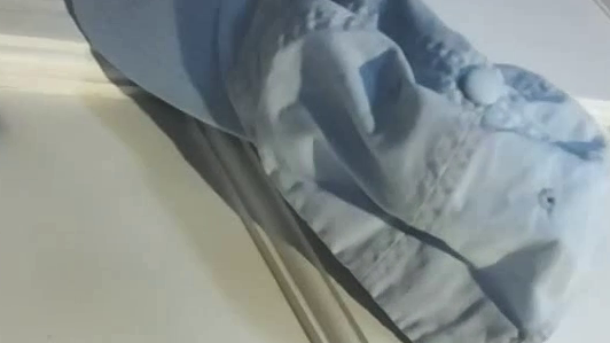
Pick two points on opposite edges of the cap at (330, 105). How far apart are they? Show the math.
True size: about 9.2 cm
Edges: (265, 181), (422, 1)
Size in pixels = sqrt((422 - 265)^2 + (181 - 1)^2) = 239 px
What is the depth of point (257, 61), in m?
0.30
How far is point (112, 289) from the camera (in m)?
0.29
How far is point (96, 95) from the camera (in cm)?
35.7
